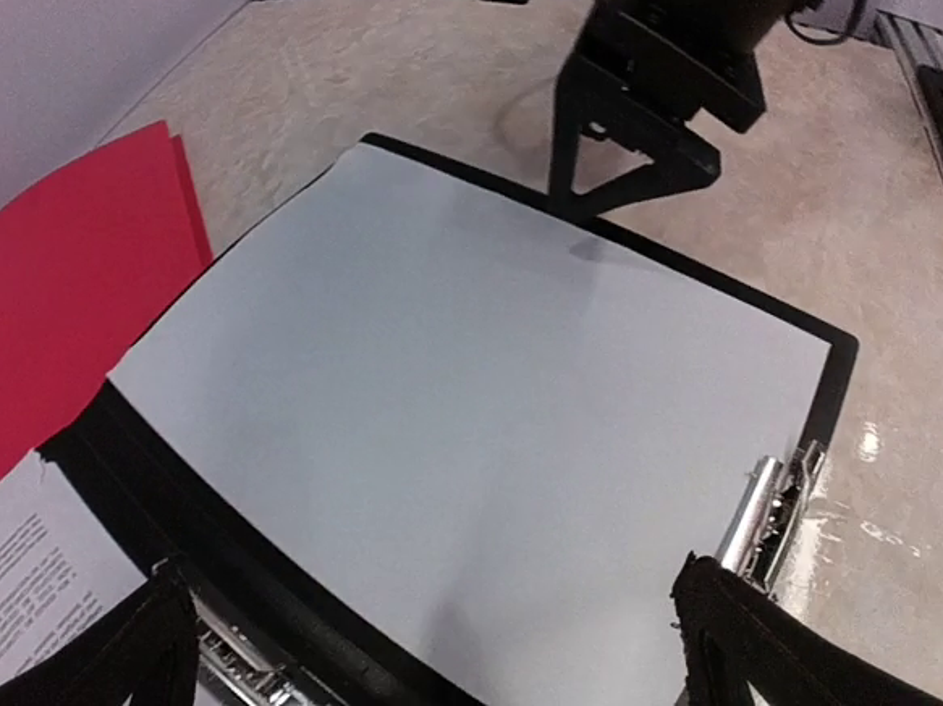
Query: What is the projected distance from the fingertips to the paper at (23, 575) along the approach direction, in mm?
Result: 76 mm
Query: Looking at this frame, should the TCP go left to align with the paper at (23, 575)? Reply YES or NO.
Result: YES
